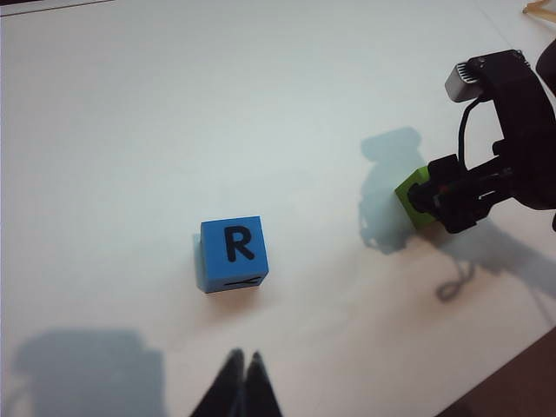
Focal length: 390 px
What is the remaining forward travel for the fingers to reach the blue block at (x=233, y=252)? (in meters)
0.204m
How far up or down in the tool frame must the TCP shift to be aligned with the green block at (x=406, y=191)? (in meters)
down by 0.111m
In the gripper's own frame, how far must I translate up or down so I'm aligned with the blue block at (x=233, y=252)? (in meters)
down by 0.111m
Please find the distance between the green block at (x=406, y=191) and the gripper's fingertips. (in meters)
0.366m
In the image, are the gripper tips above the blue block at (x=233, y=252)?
no
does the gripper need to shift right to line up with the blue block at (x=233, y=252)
no
